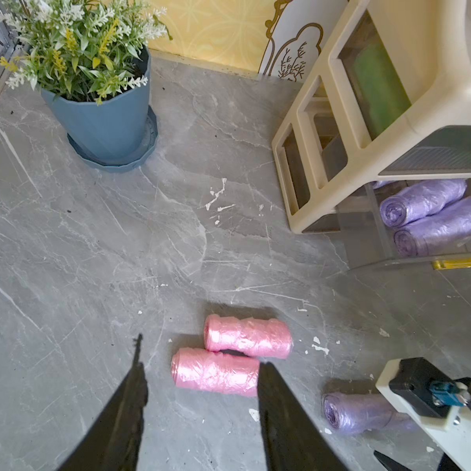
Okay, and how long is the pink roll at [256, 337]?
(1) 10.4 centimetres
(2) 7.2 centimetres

(1)

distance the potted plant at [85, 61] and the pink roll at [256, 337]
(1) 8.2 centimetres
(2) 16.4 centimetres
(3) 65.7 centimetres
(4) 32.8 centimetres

(4)

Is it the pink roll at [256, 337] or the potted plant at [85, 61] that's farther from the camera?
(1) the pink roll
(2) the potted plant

(1)

